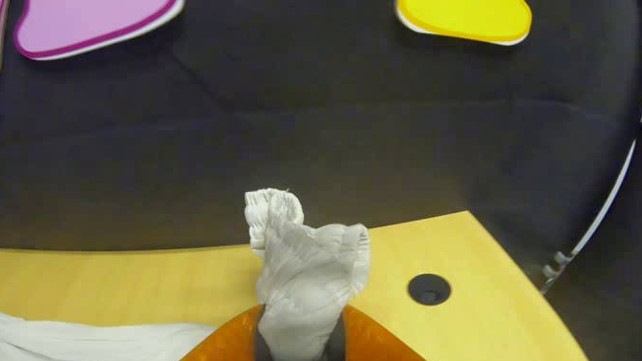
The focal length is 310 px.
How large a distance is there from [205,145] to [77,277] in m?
0.31

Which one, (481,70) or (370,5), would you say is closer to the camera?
(370,5)

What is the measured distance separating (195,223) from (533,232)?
1.816 feet

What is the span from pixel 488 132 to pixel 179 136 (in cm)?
37.6

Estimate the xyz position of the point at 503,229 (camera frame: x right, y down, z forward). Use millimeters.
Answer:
(328, 100, 470)

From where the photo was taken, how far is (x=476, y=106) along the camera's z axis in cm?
32.8

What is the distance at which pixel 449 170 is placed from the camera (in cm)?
40.6

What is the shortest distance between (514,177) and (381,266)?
277mm

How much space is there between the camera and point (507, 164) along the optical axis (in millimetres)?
423

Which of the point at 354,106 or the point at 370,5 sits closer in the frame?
the point at 370,5

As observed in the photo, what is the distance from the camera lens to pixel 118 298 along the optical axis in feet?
0.98

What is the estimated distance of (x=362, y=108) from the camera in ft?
0.94

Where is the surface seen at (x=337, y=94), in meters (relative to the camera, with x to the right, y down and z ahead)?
(0.016, -0.089, 0.267)

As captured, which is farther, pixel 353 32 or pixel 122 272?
pixel 122 272

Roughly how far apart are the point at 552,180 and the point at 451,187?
20.1cm

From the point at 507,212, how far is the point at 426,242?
176mm

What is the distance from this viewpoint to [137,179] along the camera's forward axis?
0.874 feet

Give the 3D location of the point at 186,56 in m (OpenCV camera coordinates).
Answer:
(-0.102, -0.108, 0.201)

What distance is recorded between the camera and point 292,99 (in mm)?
258

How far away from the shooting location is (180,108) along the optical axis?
231mm

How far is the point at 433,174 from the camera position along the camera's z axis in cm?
40.3
